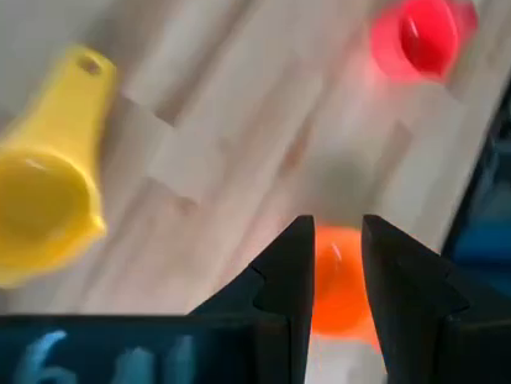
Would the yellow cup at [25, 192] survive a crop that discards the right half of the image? Yes.
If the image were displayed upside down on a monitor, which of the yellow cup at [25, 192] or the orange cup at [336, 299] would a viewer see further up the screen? The orange cup.
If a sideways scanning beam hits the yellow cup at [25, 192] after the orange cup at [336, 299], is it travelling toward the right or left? Left.
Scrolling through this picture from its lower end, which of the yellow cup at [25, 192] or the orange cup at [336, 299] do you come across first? The orange cup.
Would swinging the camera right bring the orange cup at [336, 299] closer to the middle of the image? Yes.
